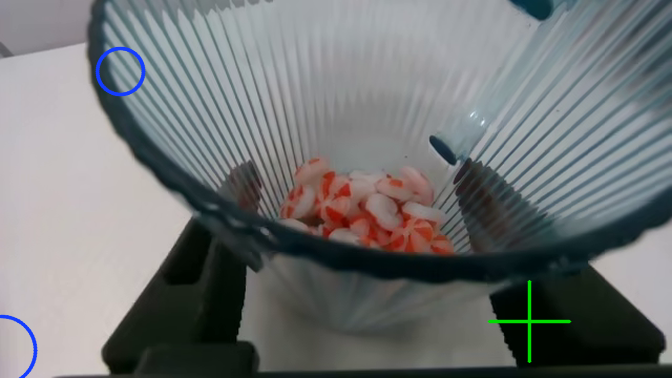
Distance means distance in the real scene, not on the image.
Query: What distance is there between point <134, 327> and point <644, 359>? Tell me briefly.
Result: About 9.6 cm.
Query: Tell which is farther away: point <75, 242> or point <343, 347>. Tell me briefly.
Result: I'd go with point <75, 242>.
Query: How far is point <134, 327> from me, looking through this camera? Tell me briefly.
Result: 6.6 cm, roughly.
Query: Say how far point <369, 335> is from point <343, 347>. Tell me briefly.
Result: They're about 1.0 cm apart.
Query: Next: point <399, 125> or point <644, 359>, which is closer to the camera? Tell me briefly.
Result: Point <644, 359> is the nearer one.
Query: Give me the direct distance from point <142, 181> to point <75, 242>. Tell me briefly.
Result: That's roughly 3.7 cm.
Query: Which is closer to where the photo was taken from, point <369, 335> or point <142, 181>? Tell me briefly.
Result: Point <369, 335> sits closer.
